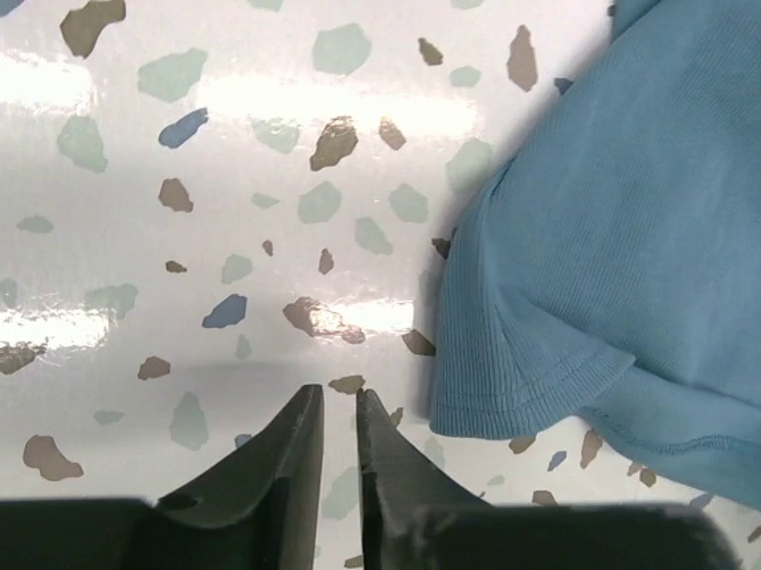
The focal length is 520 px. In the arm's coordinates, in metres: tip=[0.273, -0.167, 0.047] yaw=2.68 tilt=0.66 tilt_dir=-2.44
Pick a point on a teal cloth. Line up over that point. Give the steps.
Teal cloth: at (613, 287)
Where the gripper would land: (311, 355)
Offset right in the picture ≈ 0.121 m
Offset up in the picture ≈ 0.020 m
Picture right, in the arm's axes = (cos(yaw), sin(yaw)) = (cos(2.68), sin(2.68)) = (-0.895, 0.445)
Picture up, in the arm's axes = (-sin(yaw), cos(yaw)) = (-0.445, -0.895)
Move = offset right × picture right + offset up × picture up = 0.121 × (-0.895, 0.445) + 0.020 × (-0.445, -0.895) = (-0.117, 0.036) m
Goal = tip + move = (0.273, -0.167) + (-0.117, 0.036) = (0.156, -0.131) m
Distance to move = √((-0.117)² + 0.036²) = 0.122 m
Lined up before the move (within 0.02 m)? 0.122 ≥ 0.02, so no
